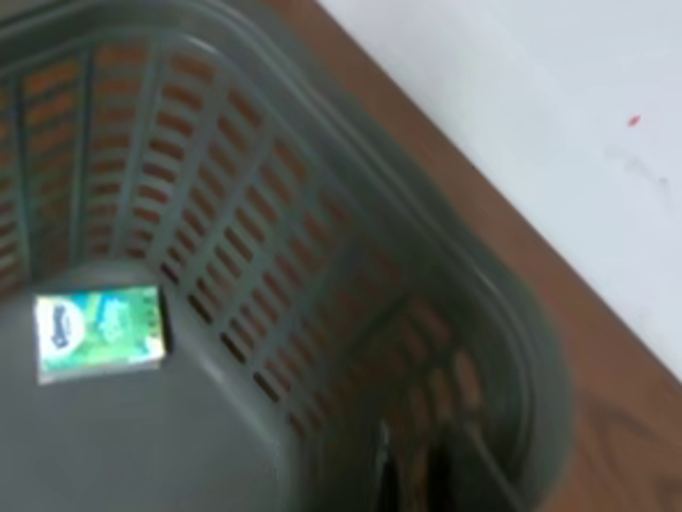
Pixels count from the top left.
Question: Does the green box stretch wider than 5 centimeters?
Answer: yes

Question: Which is closer to where the photo was taken from, the grey basket or the green box?
Answer: the grey basket

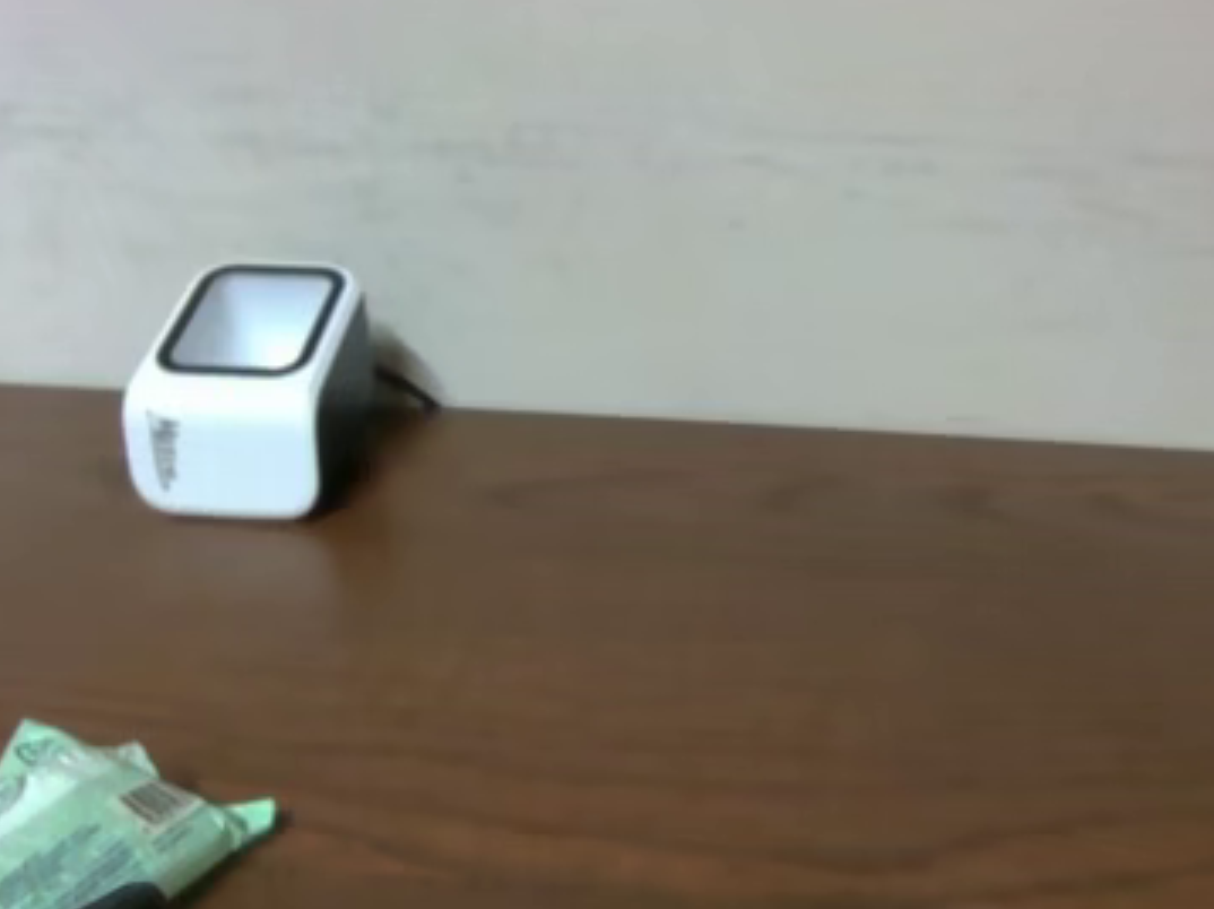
Question: Does the scanner stretch wider than 6 centimeters?
Answer: yes

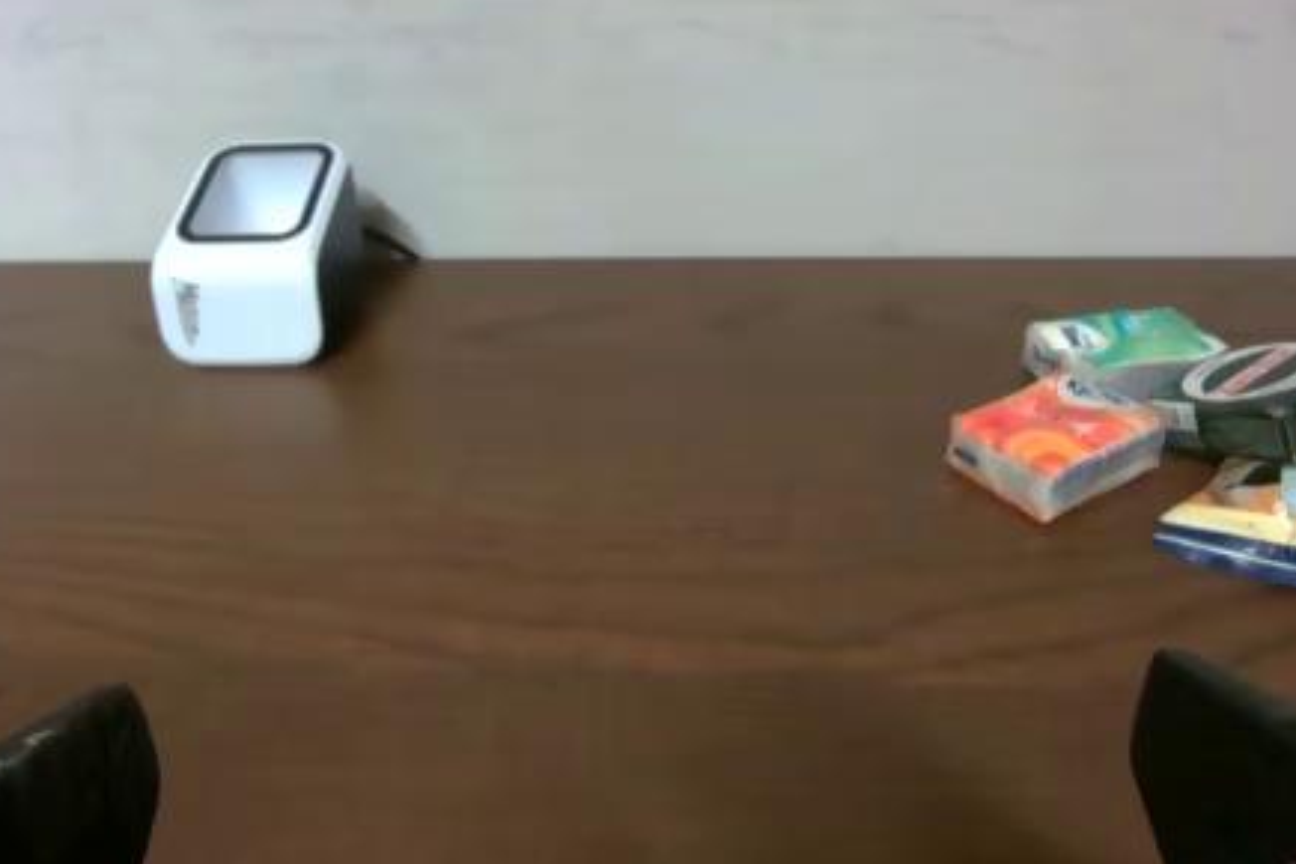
Question: Does the orange packet stretch wider than 4 centimeters?
Answer: yes

